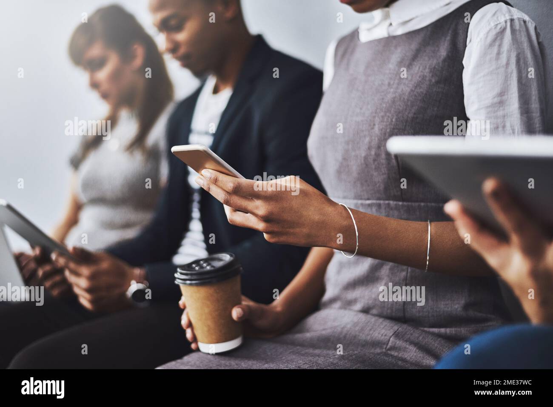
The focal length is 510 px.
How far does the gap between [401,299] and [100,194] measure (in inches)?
46.2

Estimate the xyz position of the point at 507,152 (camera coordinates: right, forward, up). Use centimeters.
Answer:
(18, 40, 4)

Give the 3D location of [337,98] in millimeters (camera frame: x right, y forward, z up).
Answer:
(122, 1018, 213)

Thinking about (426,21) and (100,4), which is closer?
(426,21)

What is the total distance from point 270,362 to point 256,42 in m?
0.88

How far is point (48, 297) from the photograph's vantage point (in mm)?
1413

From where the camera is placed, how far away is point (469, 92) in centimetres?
84

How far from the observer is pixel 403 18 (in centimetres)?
95

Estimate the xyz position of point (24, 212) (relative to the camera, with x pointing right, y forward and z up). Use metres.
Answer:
(-0.97, 1.94, -0.03)

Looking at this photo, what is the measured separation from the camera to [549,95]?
3.27ft

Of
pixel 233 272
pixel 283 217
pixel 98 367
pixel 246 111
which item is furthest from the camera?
pixel 246 111

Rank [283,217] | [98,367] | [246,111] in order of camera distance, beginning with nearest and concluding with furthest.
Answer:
[283,217], [98,367], [246,111]

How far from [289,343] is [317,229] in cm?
30

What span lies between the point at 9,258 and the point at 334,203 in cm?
93

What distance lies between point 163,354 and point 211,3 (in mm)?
929

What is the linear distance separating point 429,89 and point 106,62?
130 centimetres

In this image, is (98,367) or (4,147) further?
(4,147)

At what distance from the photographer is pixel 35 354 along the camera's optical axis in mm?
1094

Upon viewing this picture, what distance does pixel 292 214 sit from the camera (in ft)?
2.44

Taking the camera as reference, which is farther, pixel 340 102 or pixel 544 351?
pixel 340 102

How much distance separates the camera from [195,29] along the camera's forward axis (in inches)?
54.6

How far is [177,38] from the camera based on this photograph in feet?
4.63
